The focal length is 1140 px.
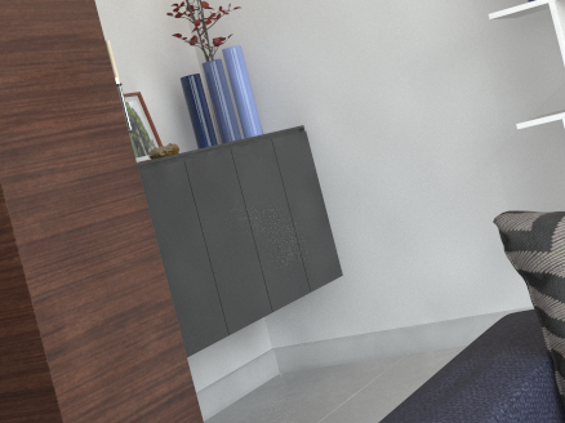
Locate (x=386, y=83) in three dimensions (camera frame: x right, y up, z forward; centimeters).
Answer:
(38, 46, 409)

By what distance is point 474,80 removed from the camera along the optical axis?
12.9ft

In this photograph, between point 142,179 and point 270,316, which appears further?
point 270,316

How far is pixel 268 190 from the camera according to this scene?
12.9ft

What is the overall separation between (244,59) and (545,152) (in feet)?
3.83

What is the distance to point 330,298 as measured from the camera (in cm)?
434

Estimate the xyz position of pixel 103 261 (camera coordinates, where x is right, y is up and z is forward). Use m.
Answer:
(-0.47, -0.13, 3.03)

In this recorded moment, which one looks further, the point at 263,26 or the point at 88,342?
the point at 263,26

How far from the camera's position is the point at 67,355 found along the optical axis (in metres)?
2.84

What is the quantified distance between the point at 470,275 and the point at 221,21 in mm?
1353

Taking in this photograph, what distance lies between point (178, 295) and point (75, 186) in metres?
0.54

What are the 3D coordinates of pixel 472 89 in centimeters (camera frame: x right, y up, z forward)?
(66, 43, 394)

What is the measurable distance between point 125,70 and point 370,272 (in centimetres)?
116

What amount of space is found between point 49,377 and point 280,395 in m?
1.45

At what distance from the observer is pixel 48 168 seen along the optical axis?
2.91 m

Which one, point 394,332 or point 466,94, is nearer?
point 466,94

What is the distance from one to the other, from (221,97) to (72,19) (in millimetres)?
1124

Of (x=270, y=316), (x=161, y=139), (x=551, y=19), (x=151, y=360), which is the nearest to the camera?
(x=151, y=360)

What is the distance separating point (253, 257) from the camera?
12.3ft

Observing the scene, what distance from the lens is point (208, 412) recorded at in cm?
404

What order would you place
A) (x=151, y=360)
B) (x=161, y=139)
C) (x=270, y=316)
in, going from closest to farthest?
1. (x=151, y=360)
2. (x=161, y=139)
3. (x=270, y=316)

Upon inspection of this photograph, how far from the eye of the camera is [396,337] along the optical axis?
4235mm

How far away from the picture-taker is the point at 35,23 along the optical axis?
297 cm
